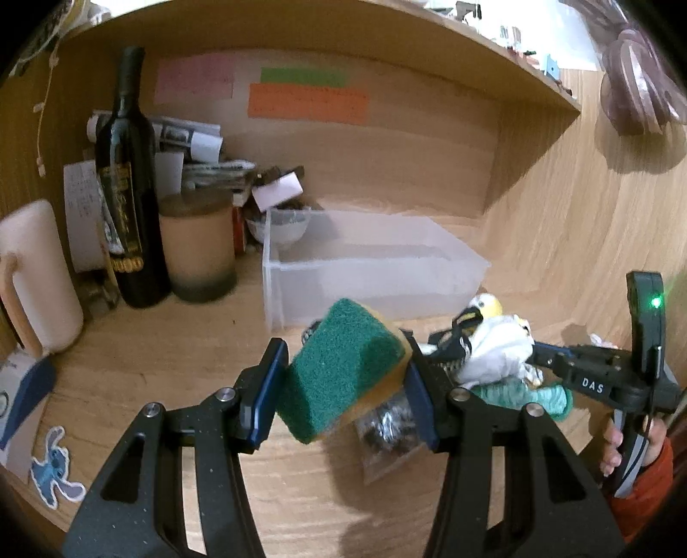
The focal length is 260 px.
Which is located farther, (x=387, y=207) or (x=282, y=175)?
(x=387, y=207)

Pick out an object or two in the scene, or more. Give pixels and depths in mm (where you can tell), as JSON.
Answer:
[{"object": "pink mug", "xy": [38, 274]}, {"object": "crinkled plastic bag", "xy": [386, 433]}, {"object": "clear plastic bin", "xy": [370, 270]}, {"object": "dark wine bottle", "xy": [129, 207], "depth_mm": 185}, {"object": "candle jar", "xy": [197, 248], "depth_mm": 235}]

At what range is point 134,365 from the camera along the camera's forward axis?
174 millimetres

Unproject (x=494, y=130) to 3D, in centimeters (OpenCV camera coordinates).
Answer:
(33.3, -32.7, 44.6)

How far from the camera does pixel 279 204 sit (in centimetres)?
37.6

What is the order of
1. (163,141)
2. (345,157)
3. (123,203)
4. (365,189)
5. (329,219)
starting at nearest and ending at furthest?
(123,203) → (163,141) → (329,219) → (345,157) → (365,189)

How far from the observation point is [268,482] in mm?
125

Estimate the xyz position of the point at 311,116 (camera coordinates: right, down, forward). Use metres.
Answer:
(-0.054, -0.268, 0.378)

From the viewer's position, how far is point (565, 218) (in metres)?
0.332

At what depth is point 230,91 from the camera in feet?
1.039

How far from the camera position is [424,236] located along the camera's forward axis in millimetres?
411

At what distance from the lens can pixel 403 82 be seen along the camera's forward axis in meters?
0.369

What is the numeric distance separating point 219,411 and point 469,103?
1.962ft

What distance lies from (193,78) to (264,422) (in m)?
0.480

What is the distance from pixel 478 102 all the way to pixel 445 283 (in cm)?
42.8

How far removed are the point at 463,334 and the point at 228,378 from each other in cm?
19.0

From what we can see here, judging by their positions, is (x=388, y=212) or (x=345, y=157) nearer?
(x=345, y=157)

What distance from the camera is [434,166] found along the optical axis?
472 millimetres
